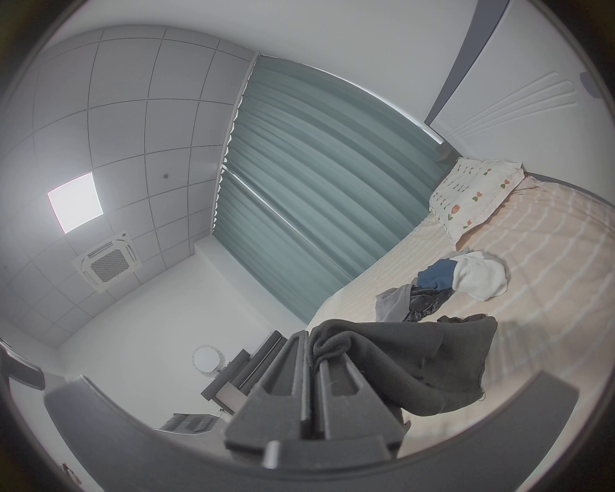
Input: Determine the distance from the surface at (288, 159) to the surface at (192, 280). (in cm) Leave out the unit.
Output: 290.2
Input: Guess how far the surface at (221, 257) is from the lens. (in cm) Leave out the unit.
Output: 312.7
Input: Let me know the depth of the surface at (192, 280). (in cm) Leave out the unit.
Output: 290.2
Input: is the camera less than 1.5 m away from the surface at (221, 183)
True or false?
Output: false
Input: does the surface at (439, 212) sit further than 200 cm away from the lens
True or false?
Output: false
